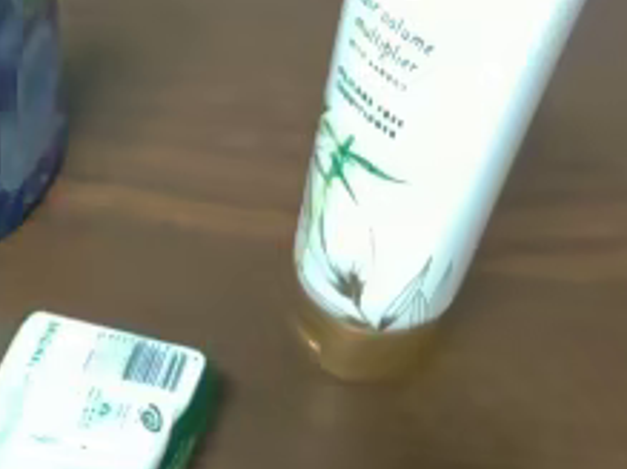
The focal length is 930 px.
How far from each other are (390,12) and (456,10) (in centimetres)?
1.6

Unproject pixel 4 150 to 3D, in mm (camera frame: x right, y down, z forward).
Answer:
(-94, -26, 275)

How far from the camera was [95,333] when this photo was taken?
239 millimetres

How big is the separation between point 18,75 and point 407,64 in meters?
0.12

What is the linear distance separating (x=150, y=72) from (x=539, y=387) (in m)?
0.20

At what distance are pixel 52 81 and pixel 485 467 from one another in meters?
0.18

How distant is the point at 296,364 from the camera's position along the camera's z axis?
0.28 m

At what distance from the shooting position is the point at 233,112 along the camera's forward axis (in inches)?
14.38

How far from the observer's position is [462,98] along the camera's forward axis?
20.7cm

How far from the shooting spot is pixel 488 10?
7.56 inches

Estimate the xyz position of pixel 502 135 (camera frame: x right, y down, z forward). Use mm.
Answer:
(41, -22, 217)

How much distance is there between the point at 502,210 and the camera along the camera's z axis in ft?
1.14

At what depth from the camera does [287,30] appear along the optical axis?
413 mm

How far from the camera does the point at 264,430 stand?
0.26m

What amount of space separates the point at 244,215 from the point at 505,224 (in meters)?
0.09

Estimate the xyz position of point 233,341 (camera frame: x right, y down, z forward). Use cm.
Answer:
(-2.5, 3.3, 28.3)

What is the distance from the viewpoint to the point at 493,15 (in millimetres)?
192

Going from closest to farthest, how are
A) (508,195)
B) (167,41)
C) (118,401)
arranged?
(118,401)
(508,195)
(167,41)

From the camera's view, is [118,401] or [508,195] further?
[508,195]

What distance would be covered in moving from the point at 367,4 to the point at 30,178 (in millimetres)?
139

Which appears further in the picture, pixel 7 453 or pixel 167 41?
pixel 167 41

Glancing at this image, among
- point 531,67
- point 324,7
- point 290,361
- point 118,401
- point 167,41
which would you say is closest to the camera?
point 531,67

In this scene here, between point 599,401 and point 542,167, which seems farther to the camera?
point 542,167
